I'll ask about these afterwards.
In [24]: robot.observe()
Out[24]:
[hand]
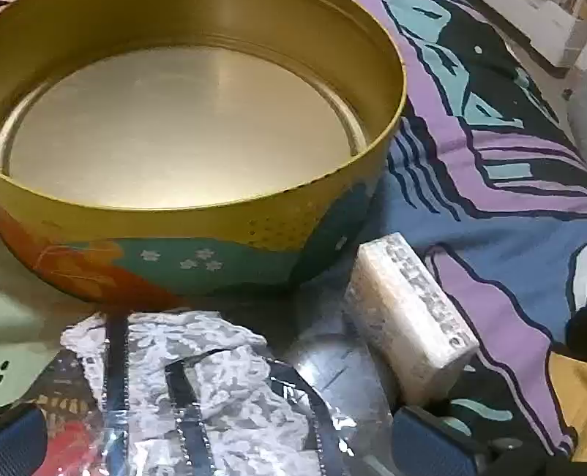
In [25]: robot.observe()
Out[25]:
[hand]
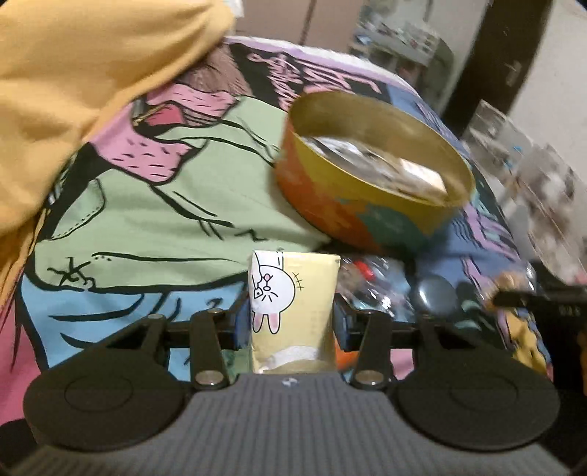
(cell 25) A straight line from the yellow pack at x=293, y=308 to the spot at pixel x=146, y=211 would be two hundred one millimetres long.
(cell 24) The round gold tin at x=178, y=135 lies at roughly three hundred sixty-three millimetres from the camera.
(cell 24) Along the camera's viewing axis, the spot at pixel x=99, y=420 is one hundred ninety-six millimetres out.
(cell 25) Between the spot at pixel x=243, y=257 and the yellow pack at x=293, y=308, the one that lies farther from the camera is the spot at pixel x=243, y=257.
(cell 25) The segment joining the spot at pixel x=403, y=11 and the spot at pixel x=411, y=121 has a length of two thousand seven hundred ninety-seven millimetres.
